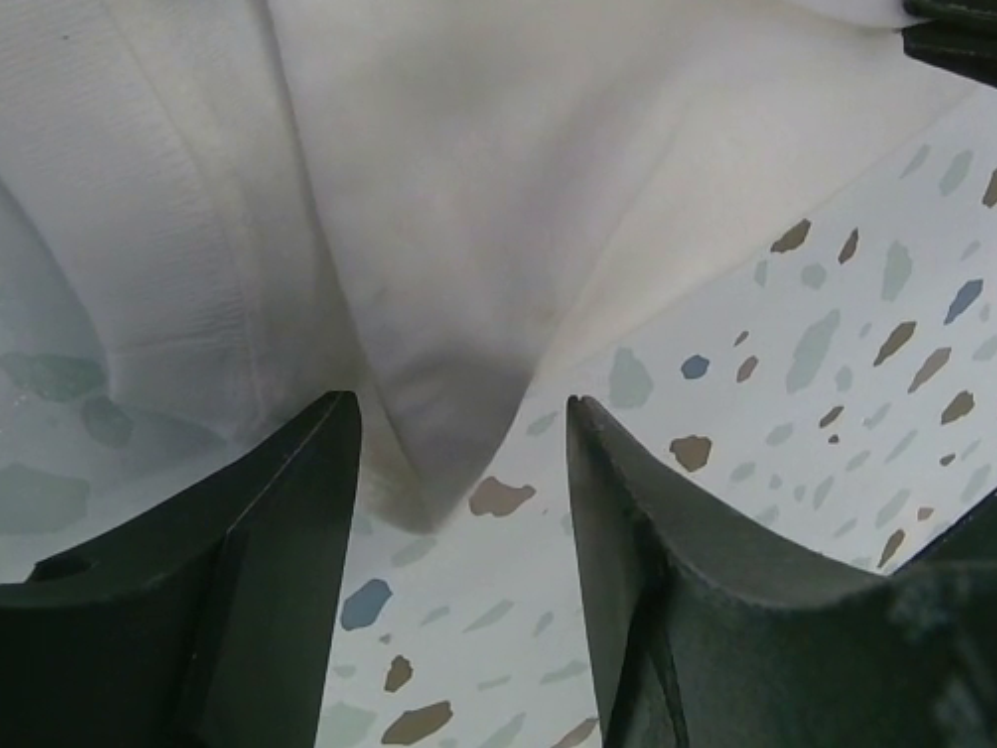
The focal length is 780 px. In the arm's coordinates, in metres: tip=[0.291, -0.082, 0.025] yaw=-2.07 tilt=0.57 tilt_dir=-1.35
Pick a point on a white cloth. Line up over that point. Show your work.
White cloth: at (511, 96)
Spot straight below the gripper: (446, 388)
Offset right in the image ≈ 0.015 m
Offset up in the image ≈ 0.056 m
Image right, in the arm's axes = (cos(yaw), sin(yaw)) = (cos(-2.07), sin(-2.07)) = (-0.479, -0.878)
Image up, in the arm's axes = (-sin(yaw), cos(yaw)) = (0.878, -0.479)
Move = offset right · image right + offset up · image up = 0.015 · (-0.479, -0.878) + 0.056 · (0.878, -0.479) = (0.042, -0.040) m
Target = tip + move = (0.291, -0.082) + (0.042, -0.040) = (0.333, -0.122) m
Length of the move = √(0.042² + (-0.040)²) = 0.058 m
Lined up already (within 0.02 m)? 0.058 ≥ 0.02, so no
